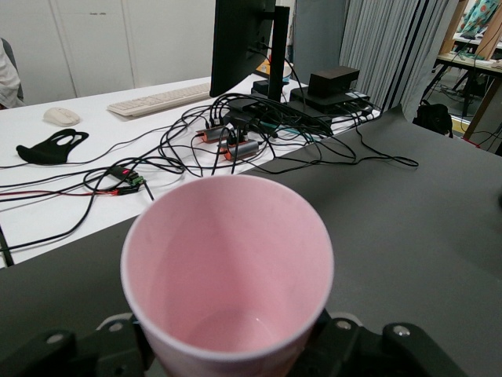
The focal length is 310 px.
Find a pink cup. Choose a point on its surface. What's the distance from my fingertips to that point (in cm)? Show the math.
Where the fingertips would meet: pixel (234, 306), depth ≈ 16.4 cm
Pink cup: pixel (227, 266), depth ≈ 16.2 cm
Forward = object depth − fingertip depth = 16.2 − 16.4 = -0.2 cm
Right of the fingertips ≈ -0.3 cm
Down from the fingertips ≈ -2.2 cm
Straight-line distance = √(forward² + right² + down²) = √((-0.2)² + (-0.3)² + (-2.2)²) = 2.2 cm
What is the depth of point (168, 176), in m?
0.701
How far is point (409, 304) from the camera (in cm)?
45.7
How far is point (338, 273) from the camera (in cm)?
49.8
